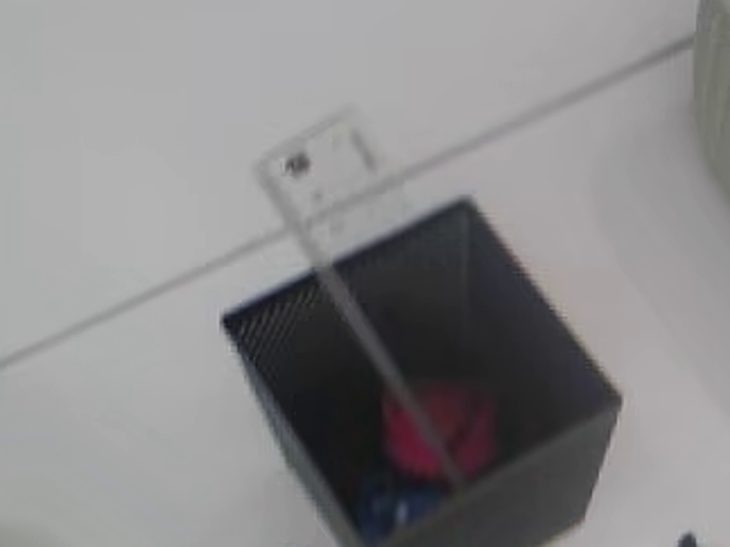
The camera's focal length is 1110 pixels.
estimated 3D distance, the point at (7, 448) to the point at (554, 163) (centimetres)	22
the point at (294, 14) depth estimate (centimetres)	47
distance camera to the point at (7, 448) (centimetres)	38
camera-to-point at (543, 509) distance (centimetres)	30
camera-to-point at (697, 254) distance (centimetres)	40
the point at (697, 254) to the point at (672, 491) dist (centimetres)	9
distance between the point at (543, 509) and the point at (294, 14) (centimetres)	25
farther from camera (the point at (670, 102) vs the point at (672, 491))	point at (670, 102)
